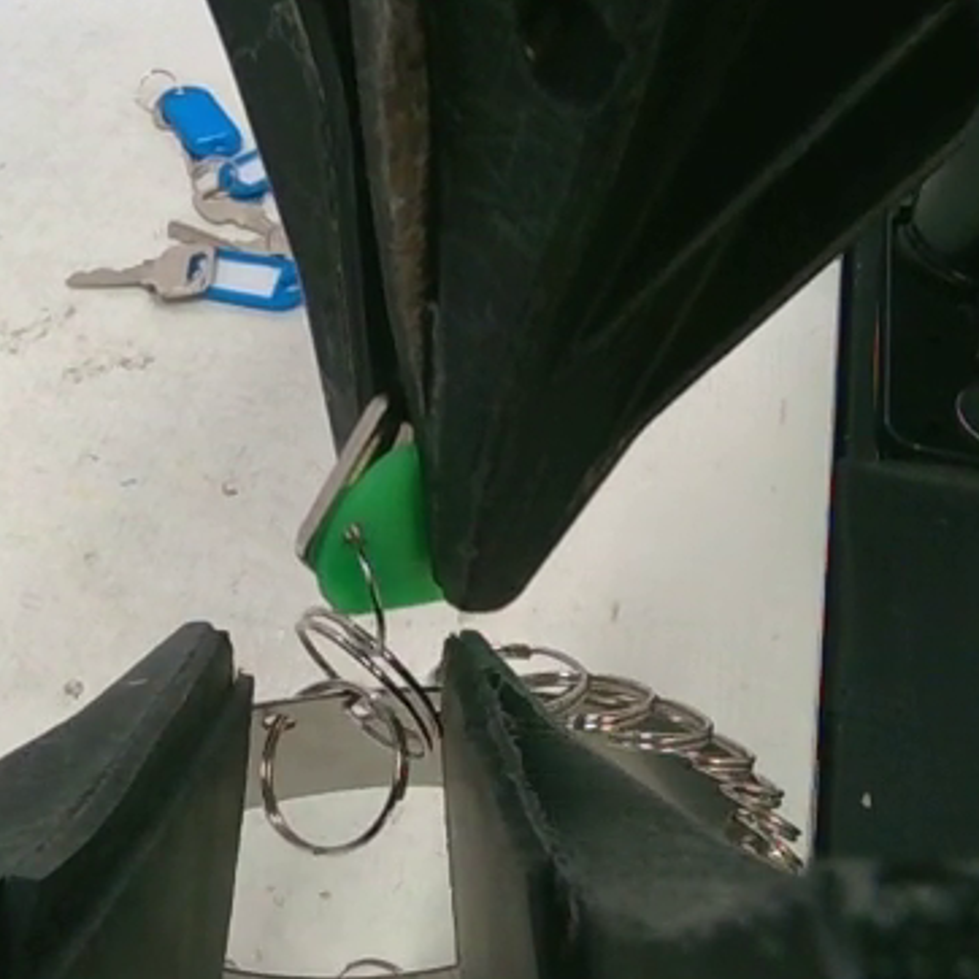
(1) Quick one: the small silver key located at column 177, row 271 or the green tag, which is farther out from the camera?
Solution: The small silver key.
